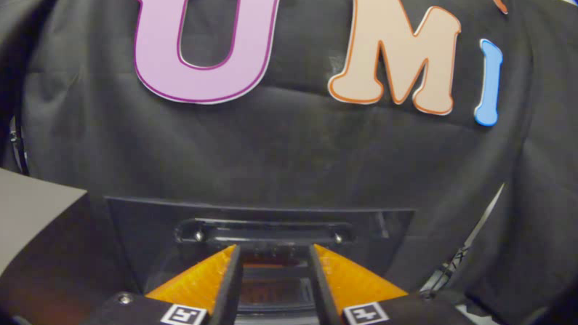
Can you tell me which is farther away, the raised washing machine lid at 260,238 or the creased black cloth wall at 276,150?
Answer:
That's the creased black cloth wall.
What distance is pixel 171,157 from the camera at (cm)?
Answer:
That's 42 cm.
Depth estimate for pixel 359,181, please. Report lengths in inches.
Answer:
About 19 in.
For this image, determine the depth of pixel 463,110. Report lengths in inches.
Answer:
Somewhere near 18 in.
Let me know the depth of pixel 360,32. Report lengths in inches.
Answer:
13 in, roughly.
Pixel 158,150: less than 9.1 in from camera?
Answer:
No.
